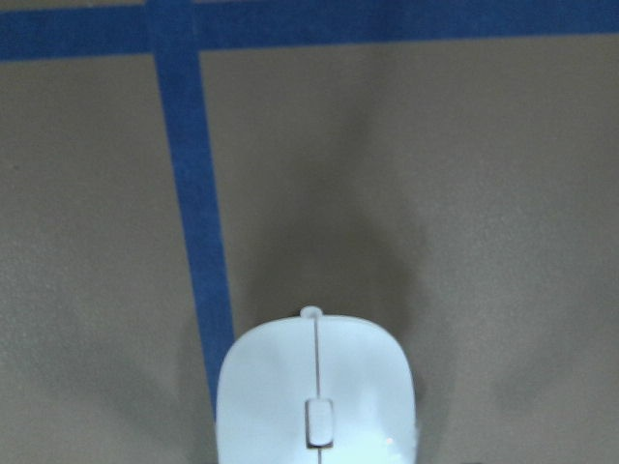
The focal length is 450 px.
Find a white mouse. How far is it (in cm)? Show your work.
Location: (316, 386)
Edge pixels: (219, 385), (412, 385)
Size in pixels = 412 - 219 = 193 px
Actual size ≈ 5.4 cm
Depth = focal length × actual size / size in pixels = 450 × 5.4 / 193 = 12.6 cm
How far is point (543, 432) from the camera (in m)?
0.164
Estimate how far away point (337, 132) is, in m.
0.112
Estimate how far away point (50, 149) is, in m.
0.108
